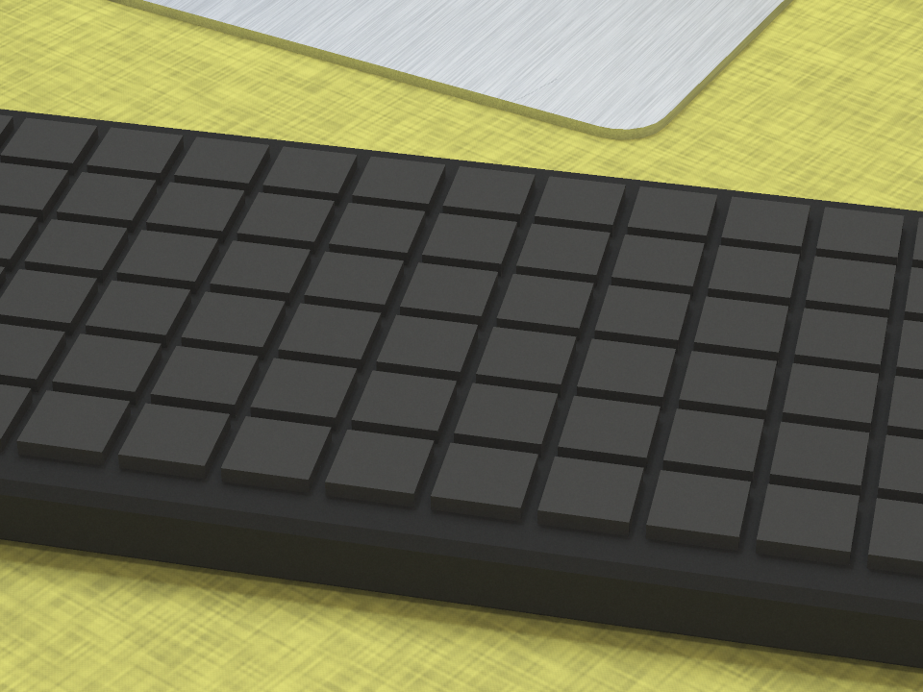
the spot at pixel (544, 514) camera range: 47.4 centimeters
camera-to-spot at pixel (204, 2) distance: 66.2 centimeters
measured distance the spot at pixel (281, 560) to the spot at pixel (330, 288): 7.1 centimeters
